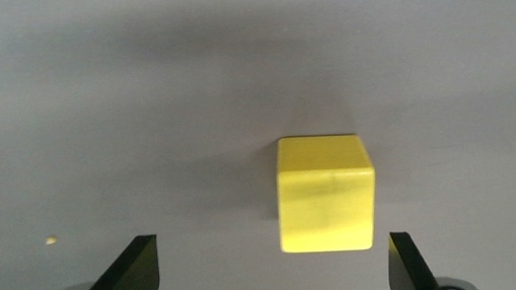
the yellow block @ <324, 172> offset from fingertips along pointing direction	4 centimetres
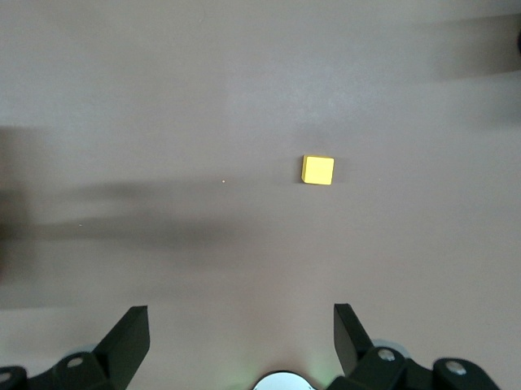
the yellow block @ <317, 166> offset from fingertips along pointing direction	42 centimetres
